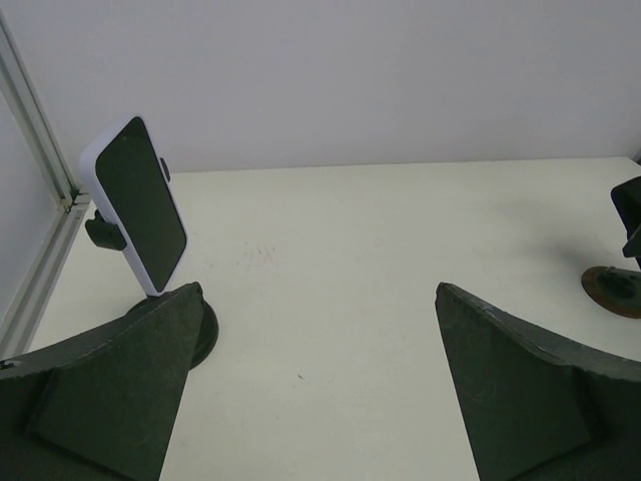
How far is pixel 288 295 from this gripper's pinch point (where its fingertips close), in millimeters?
366

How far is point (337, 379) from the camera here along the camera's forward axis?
426 millimetres

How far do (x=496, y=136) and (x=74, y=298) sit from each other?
30.54 inches

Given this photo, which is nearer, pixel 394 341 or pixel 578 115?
pixel 394 341

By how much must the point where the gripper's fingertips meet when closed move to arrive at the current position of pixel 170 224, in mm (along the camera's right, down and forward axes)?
(-140, -38, 216)

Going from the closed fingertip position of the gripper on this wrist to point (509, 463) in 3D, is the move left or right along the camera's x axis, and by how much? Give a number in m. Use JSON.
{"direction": "right", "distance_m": 0.046}

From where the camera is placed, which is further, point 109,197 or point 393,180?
point 393,180

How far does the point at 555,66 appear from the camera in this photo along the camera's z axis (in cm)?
69.8

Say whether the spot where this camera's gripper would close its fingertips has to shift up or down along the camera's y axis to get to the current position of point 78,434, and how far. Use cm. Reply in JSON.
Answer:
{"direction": "down", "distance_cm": 1.9}

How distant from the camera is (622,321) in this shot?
51.0 cm

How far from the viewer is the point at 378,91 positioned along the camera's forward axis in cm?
67.6

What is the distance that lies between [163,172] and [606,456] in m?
0.351

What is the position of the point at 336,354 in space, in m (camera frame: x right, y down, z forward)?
(0.015, 0.123, 0.449)

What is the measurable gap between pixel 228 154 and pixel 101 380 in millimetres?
671

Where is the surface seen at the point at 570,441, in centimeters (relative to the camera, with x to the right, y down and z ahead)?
(4.4, 3.5, 6.9)

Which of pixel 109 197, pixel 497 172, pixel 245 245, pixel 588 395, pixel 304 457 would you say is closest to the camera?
pixel 588 395

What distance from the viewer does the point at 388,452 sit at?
372mm

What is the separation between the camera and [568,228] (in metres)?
0.652

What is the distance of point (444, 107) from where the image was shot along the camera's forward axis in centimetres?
71.9

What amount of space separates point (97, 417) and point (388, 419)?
36.2 centimetres

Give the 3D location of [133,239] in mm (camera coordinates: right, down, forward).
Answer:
(-149, -5, 308)

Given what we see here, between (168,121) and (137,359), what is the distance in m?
0.638

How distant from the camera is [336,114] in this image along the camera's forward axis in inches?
27.28

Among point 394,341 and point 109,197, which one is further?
point 394,341

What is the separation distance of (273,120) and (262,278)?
30.1 cm

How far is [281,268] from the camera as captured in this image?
54.6 centimetres

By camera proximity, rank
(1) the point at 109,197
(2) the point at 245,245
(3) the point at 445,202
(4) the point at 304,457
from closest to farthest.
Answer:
(1) the point at 109,197 < (4) the point at 304,457 < (2) the point at 245,245 < (3) the point at 445,202
